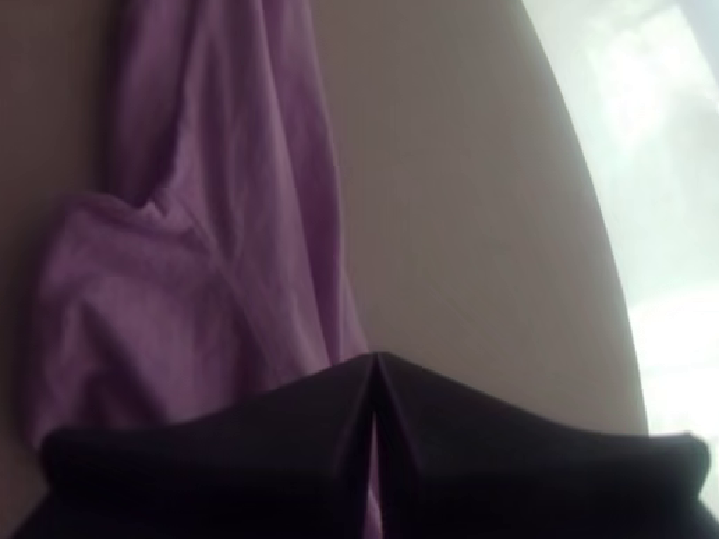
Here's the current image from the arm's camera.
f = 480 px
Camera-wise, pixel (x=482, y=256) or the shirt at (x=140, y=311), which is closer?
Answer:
The shirt at (x=140, y=311).
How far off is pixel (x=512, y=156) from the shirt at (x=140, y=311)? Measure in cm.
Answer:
Estimated: 28.9 cm.
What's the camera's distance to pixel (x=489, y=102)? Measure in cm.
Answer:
It's 35.1 cm away.
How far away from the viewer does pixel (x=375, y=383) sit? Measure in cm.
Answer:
About 7.9 cm from the camera.
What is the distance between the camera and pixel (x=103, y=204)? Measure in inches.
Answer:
Roughly 6.6 in from the viewpoint.
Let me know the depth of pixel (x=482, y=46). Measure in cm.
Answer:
Around 36.8 cm.
